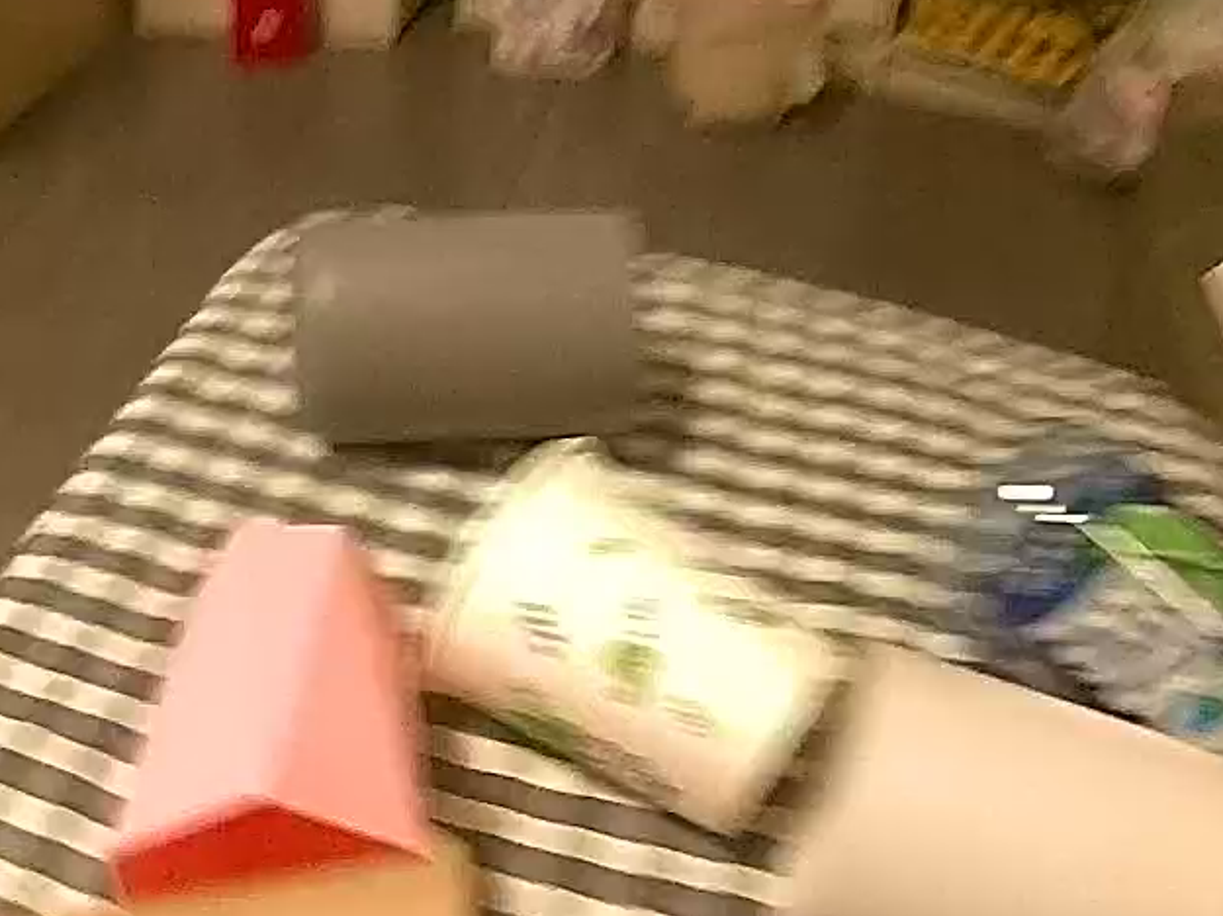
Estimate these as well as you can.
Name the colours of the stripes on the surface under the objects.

dark grey and off-white

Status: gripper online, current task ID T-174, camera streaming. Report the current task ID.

T-174

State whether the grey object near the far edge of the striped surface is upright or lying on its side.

lying on its side

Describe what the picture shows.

A blurry view of a striped surface holding a grey object, a white package with green markings, and a blue and green plastic package, with a pink gripper-like part at the lower left and more items on the floor behind.

What's the real length of the item @ column 468, row 327, longest dimension? Answer in a sentence.

At its longest, the item @ column 468, row 327 measures roughly 9.6 centimeters.

Is the item @ column 468, row 327 more than 5 centimeters wide, edge to edge? True or false?

True.

